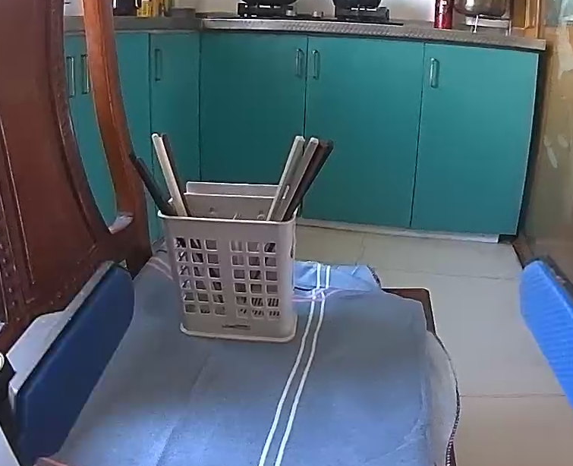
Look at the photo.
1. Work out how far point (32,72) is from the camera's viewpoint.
41.3 centimetres.
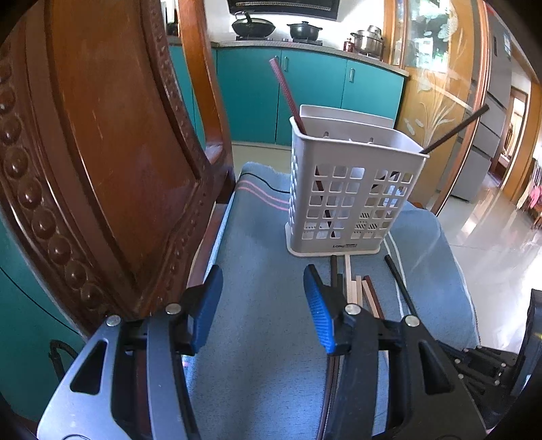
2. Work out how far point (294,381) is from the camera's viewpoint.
14.0 centimetres.
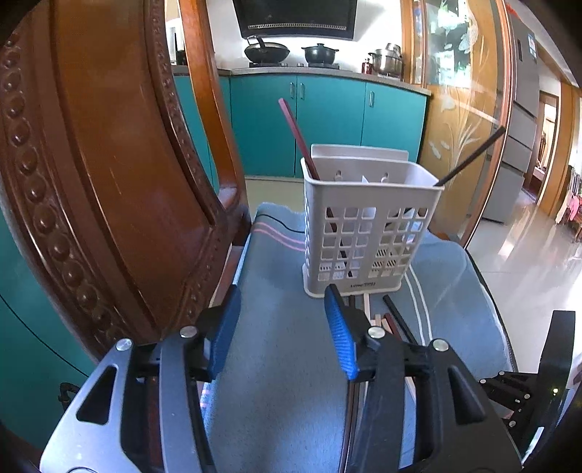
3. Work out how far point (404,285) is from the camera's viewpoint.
26.8 centimetres.
